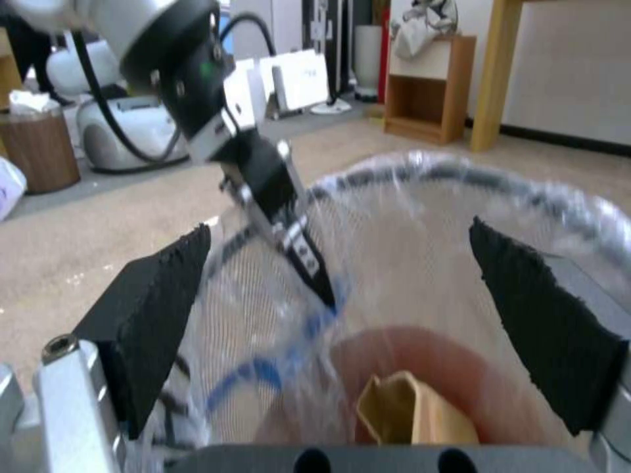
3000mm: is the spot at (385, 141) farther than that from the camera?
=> No
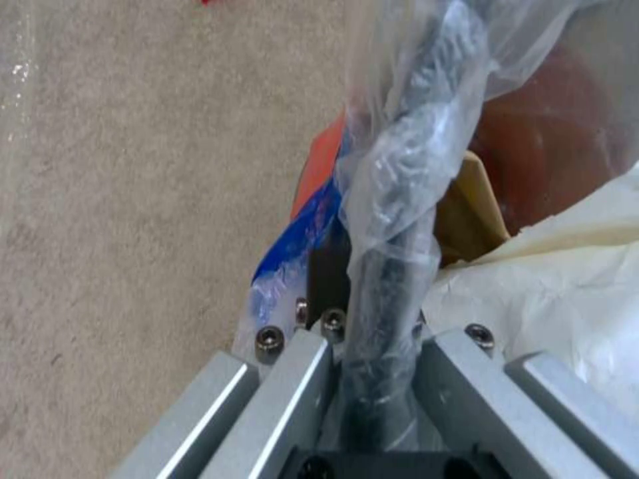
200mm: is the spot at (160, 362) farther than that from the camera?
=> Yes
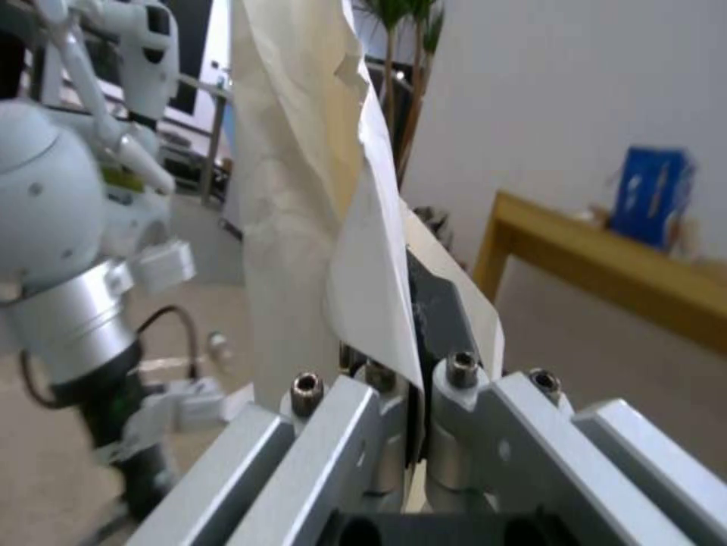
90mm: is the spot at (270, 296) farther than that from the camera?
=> Yes
